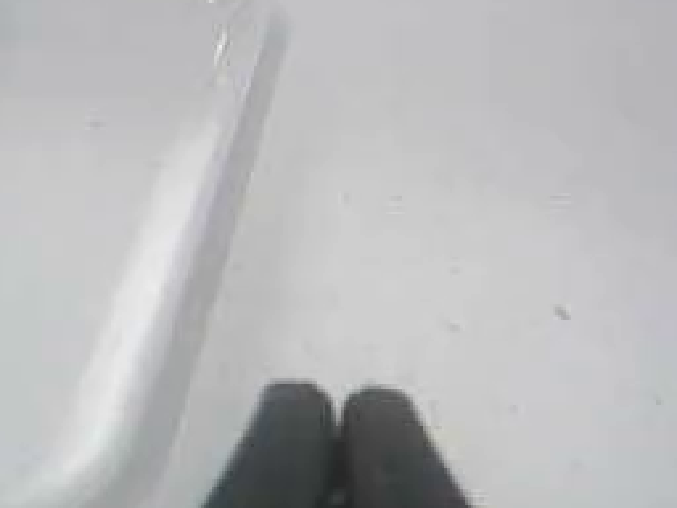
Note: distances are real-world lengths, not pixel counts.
how far away is point (120, 181) from point (197, 128)
A rough figure will do. Tell me briefly. Between point (197, 128) and point (120, 181), the distance is 4 cm.
How much is the distance from point (353, 220) to point (257, 228)? A rough figure will do. Tell me briefly. Straight-line distance, point (353, 220) to point (257, 228): 3 cm.
Point (197, 128) — depth? A rough figure will do. Tell me briefly. The z-distance from the camera to point (197, 128) is 42 cm.
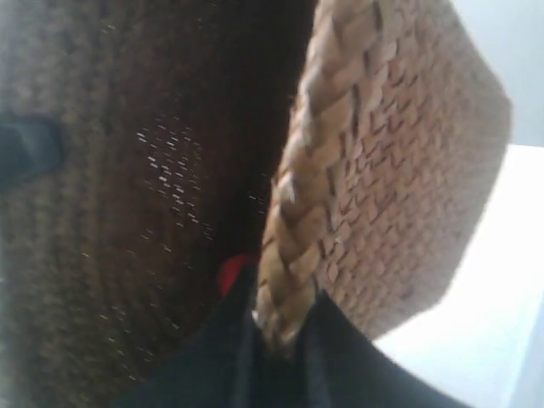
how far away is point (458, 338) from point (418, 334)
A rough figure will do. Tell me briefly. Between point (418, 334) and point (458, 338), the distance is 4 cm.
How much is the distance from point (519, 286) to point (502, 315)? A rough figure will do. Tell me briefly. Straight-line distance, point (519, 286) to point (502, 315): 5 cm.
Point (432, 320) — depth? A rough figure will do. Tell me briefly. The z-distance from the camera to point (432, 320) is 45 cm.
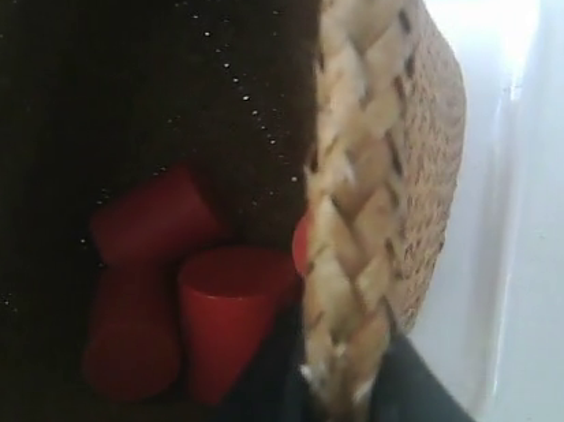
how far away is point (480, 235) from point (439, 6)
A rough figure will do. Tell me briefly. Between point (439, 6) and point (480, 235), the distance is 14 cm.
How much is the distance from point (469, 389) to point (548, 395)? A rough figure will do. Tell me briefly. Straight-line distance, point (469, 389) to point (548, 395): 4 cm.
Point (480, 235) — depth? A rough figure will do. Tell me briefly. The z-distance from the camera to point (480, 235) is 35 cm.
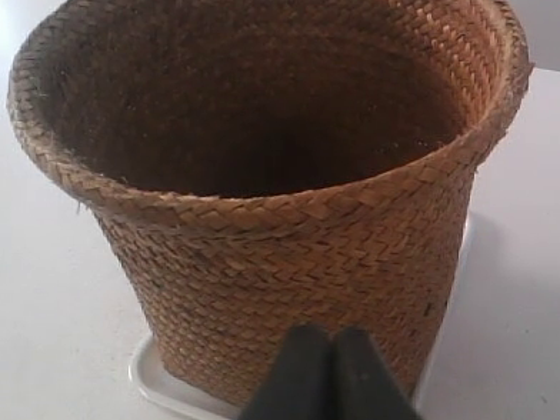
how far away is point (89, 220) from point (315, 215)
A rough figure will do. Tell me briefly. Between point (315, 215) and point (89, 220), the distance is 39 cm.
How much is the distance from point (92, 409) to point (539, 399)? A rough figure will do. Tell me briefly. Straight-line distance, point (92, 409) to point (539, 399): 30 cm.
Point (539, 399) — depth? A rough figure will do. Tell me briefly. The z-distance from the camera to point (539, 399) is 47 cm.
